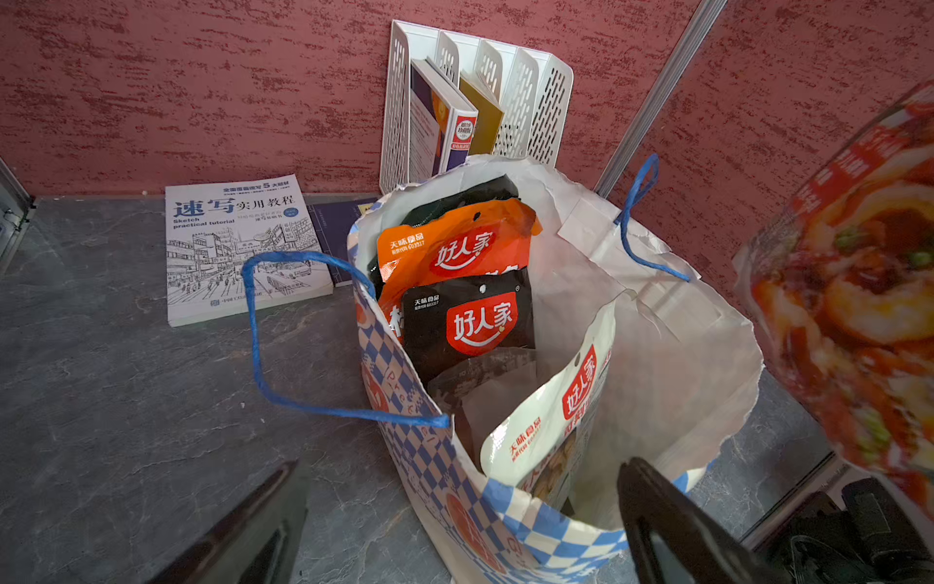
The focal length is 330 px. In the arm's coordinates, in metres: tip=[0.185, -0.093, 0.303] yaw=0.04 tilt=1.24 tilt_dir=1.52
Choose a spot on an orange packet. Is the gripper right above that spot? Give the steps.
Orange packet: pixel (455, 242)
Where the gripper would land: (381, 576)
Error right in the picture ~ 0.013 m
Error up in the picture ~ 0.198 m
Picture right, in the arm's axes = (cos(yaw), sin(yaw)) = (cos(0.04), sin(0.04)) = (0.999, 0.040)
Picture up, in the arm's axes = (-sin(yaw), cos(yaw)) = (-0.040, 0.999)
Move = error right * picture right + error up * picture up = 0.013 * (0.999, 0.040) + 0.198 * (-0.040, 0.999) = (0.005, 0.198) m
Goal = tip + move = (0.185, -0.093) + (0.005, 0.198) = (0.190, 0.105) m
Length of the move = sqrt(0.005**2 + 0.198**2) = 0.198 m
Lined up (within 0.02 m)? 0.198 >= 0.02, so no
